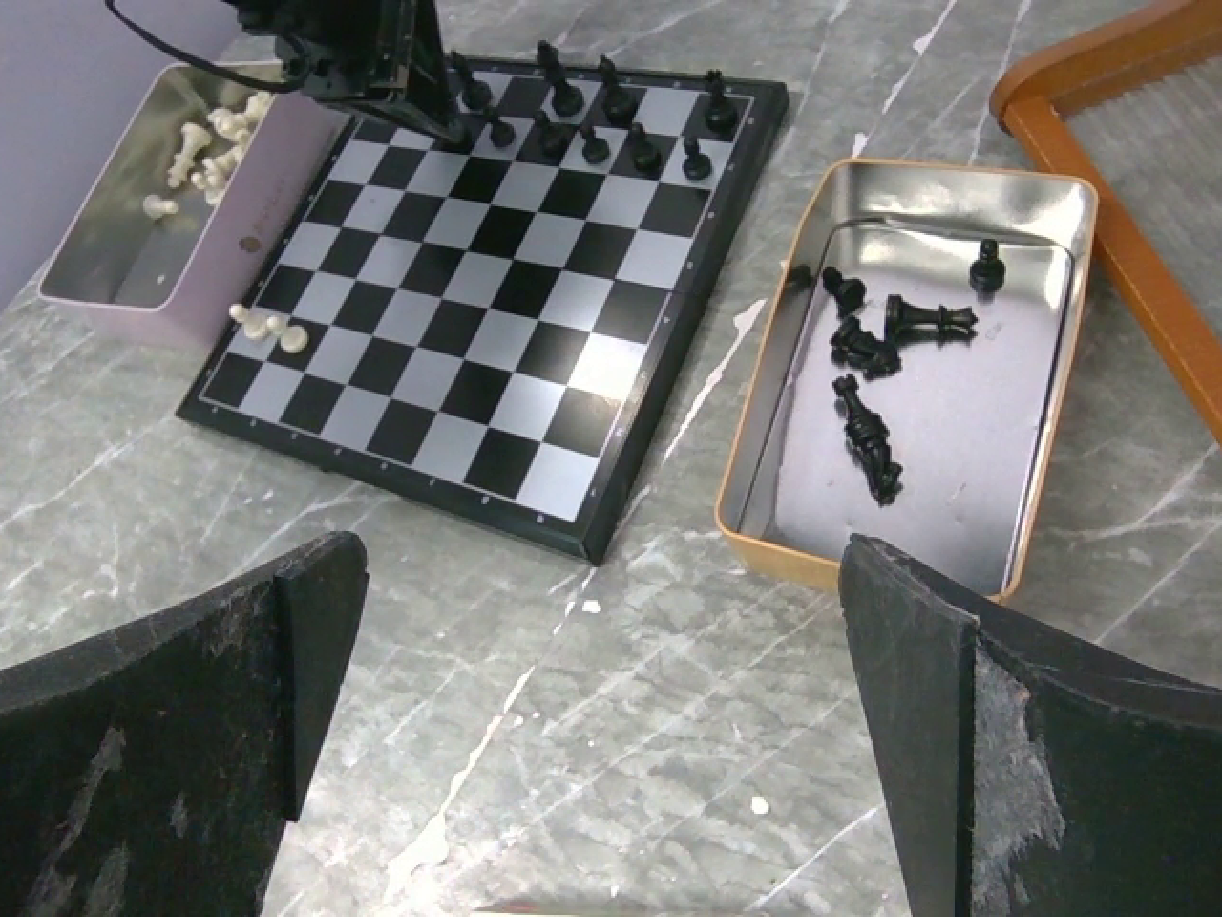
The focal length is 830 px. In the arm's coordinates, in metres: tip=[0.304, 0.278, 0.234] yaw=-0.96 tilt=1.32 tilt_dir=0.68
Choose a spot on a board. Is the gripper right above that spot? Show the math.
Board: pixel (489, 276)
Going straight down, the gripper lands at: (763, 722)
Error right in the image ≈ -0.133 m
Error up in the image ≈ 0.237 m
Image right, in the arm's axes = (cos(yaw), sin(yaw)) = (cos(-0.96), sin(-0.96)) = (0.574, -0.819)
Image up, in the arm's axes = (-sin(yaw), cos(yaw)) = (0.819, 0.574)
Move = error right × image right + error up × image up = -0.133 × (0.574, -0.819) + 0.237 × (0.819, 0.574) = (0.118, 0.245) m
Target = tip + move = (0.304, 0.278) + (0.118, 0.245) = (0.422, 0.523) m
Length of the move = √(0.118² + 0.245²) = 0.272 m
Lined up (within 0.02 m)? 0.272 ≥ 0.02, so no
